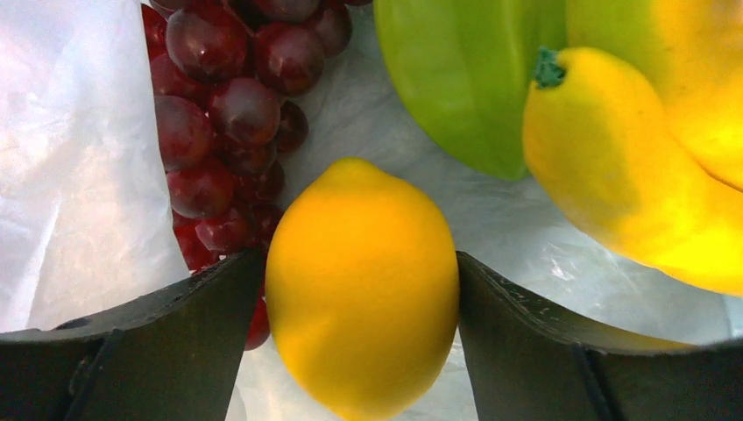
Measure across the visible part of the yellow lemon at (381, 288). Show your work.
Actual size ~ 6.2 cm
Opposite edges: (266, 288), (458, 288)
Size in the image = 458 - 266 = 192 px
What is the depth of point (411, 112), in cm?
13.1
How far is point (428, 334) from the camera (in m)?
0.12
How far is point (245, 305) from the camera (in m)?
0.13
